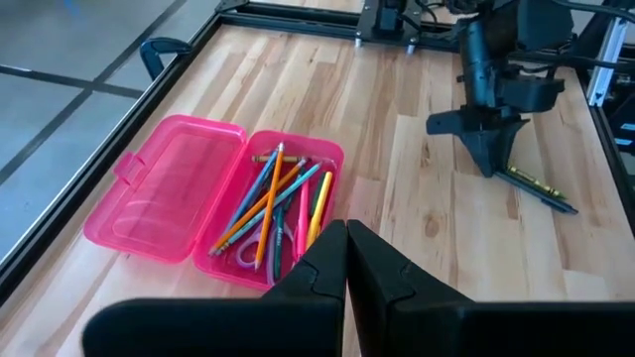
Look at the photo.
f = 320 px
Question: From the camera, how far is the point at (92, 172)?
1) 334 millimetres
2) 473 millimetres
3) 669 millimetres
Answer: 2

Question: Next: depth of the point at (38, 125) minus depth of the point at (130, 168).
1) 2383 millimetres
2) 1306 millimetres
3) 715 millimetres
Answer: 2

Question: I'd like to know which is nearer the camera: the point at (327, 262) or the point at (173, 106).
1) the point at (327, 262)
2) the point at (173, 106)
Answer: 1

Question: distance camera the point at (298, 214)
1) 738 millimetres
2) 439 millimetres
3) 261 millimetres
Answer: 2

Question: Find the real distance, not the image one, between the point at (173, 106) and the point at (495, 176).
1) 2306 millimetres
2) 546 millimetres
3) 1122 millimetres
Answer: 2

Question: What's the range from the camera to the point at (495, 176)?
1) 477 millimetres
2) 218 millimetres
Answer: 1

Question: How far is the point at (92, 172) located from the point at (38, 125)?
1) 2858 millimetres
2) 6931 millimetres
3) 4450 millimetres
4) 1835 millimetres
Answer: 4

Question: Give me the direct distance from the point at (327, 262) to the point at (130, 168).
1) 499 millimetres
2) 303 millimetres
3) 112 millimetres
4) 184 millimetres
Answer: 1

